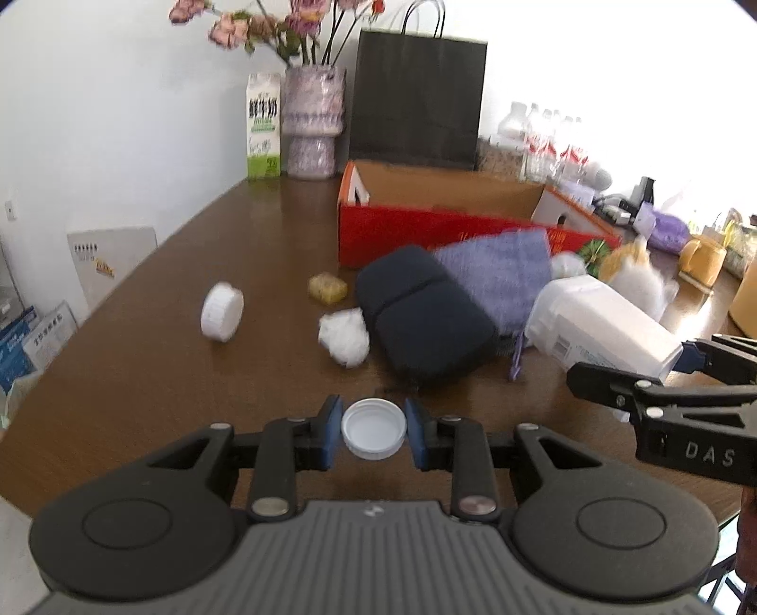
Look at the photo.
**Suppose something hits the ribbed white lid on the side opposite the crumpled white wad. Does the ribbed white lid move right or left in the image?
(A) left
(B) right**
(B)

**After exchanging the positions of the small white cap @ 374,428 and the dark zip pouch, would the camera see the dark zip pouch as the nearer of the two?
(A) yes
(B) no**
(A)

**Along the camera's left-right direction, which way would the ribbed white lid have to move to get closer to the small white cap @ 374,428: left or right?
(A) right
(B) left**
(A)

